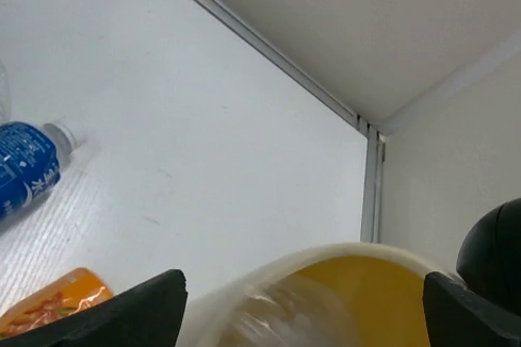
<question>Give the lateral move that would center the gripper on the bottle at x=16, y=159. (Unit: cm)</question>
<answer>23.4 cm left, approximately.</answer>
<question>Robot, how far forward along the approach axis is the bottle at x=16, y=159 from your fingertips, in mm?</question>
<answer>About 169 mm.</answer>
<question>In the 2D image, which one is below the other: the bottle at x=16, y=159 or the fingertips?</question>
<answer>The fingertips appear below the bottle at x=16, y=159 in the 2D image.</answer>
